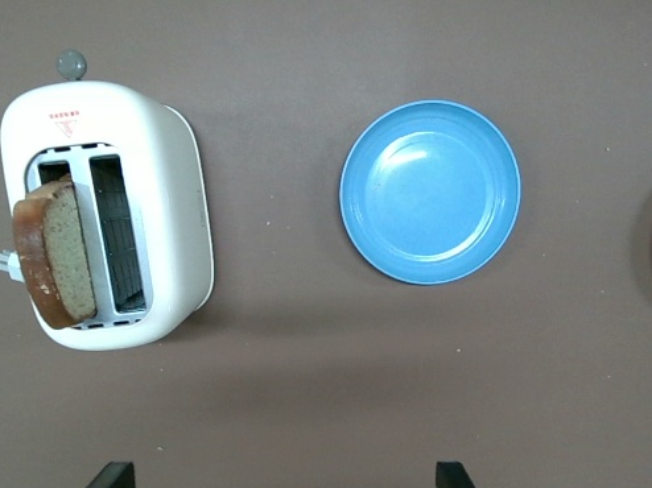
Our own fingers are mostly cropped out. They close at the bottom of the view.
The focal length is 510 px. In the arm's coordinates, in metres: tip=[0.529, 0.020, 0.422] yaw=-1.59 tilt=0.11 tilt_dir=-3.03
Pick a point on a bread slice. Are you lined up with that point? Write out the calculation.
Bread slice: at (46, 222)
Going straight down, the gripper lands at: (305, 262)
Error right in the image ≈ -0.176 m
Error up in the image ≈ 0.069 m
Image right, in the arm's axes = (cos(yaw), sin(yaw)) = (cos(-1.59), sin(-1.59)) = (-0.019, -1.000)
Image up, in the arm's axes = (-sin(yaw), cos(yaw)) = (1.000, -0.019)
Move = error right * image right + error up * image up = -0.176 * (-0.019, -1.000) + 0.069 * (1.000, -0.019) = (0.072, 0.175) m
Target = tip + move = (0.529, 0.020) + (0.072, 0.175) = (0.601, 0.195) m
Length of the move = sqrt(0.072^2 + 0.175^2) = 0.189 m
Lined up (within 0.02 m)? 0.189 >= 0.02, so no
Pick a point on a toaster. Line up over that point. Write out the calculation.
Toaster: at (126, 149)
Going straight down, the gripper lands at: (305, 262)
Error right in the image ≈ -0.138 m
Error up in the image ≈ 0.120 m
Image right, in the arm's axes = (cos(yaw), sin(yaw)) = (cos(-1.59), sin(-1.59)) = (-0.019, -1.000)
Image up, in the arm's axes = (-sin(yaw), cos(yaw)) = (1.000, -0.019)
Move = error right * image right + error up * image up = -0.138 * (-0.019, -1.000) + 0.120 * (1.000, -0.019) = (0.123, 0.136) m
Target = tip + move = (0.529, 0.020) + (0.123, 0.136) = (0.652, 0.156) m
Length of the move = sqrt(0.123^2 + 0.136^2) = 0.183 m
Lined up before the move (within 0.02 m)? 0.183 >= 0.02, so no
